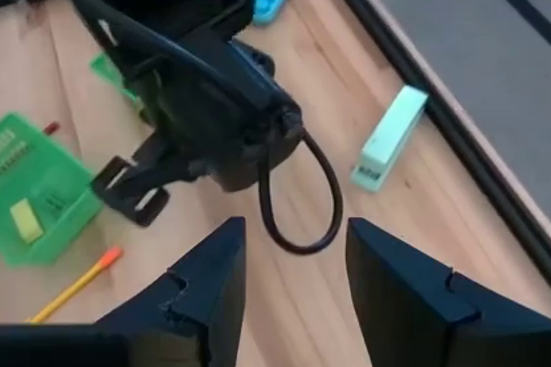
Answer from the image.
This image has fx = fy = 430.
Question: What length does the teal-and-white block near column 390, row 138 have (inches)? Roughly is fine. Answer in a sentence.
Answer: The longest visible dimension of the teal-and-white block near column 390, row 138 is 5 inches.

Question: What's the distance to the small yellow eraser near column 24, row 221 from the camera position (inches)? Roughly is fine. Answer in a sentence.
Answer: The z-distance from the camera to the small yellow eraser near column 24, row 221 is 18 inches.

Question: Quick one: is the teal-and-white block near column 390, row 138 under 2 inches wide? (Y/N)
Answer: Y

